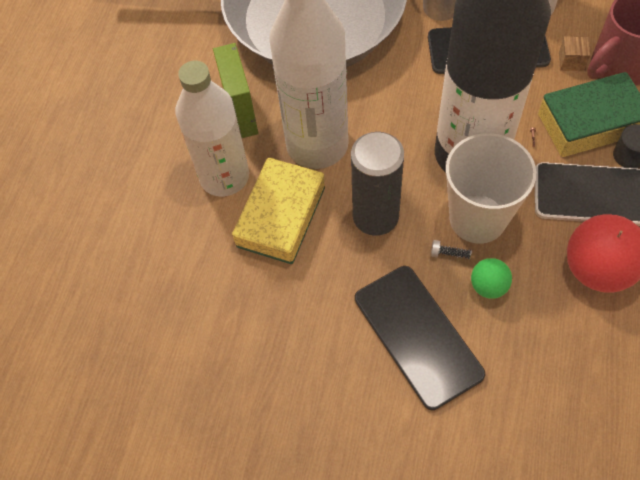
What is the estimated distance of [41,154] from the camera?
0.947 m

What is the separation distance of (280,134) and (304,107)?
0.134 meters

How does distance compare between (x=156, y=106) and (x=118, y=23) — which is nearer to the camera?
(x=156, y=106)

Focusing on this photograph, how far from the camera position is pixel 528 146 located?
0.916 metres

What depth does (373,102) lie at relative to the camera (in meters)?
0.958

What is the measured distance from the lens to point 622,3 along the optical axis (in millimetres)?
915

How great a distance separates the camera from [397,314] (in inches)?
32.14

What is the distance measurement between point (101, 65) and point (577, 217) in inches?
24.71

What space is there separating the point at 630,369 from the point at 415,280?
236 mm

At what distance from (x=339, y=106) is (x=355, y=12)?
0.817ft

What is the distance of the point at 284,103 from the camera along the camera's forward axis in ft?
2.714

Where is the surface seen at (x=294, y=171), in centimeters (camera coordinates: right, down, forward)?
(-2.9, -7.8, 87.9)

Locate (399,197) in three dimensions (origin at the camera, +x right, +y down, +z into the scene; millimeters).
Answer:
(85, -45, 821)

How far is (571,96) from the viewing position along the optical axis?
90.1 cm

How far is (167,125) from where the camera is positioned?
958 mm

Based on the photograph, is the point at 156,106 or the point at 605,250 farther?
the point at 156,106
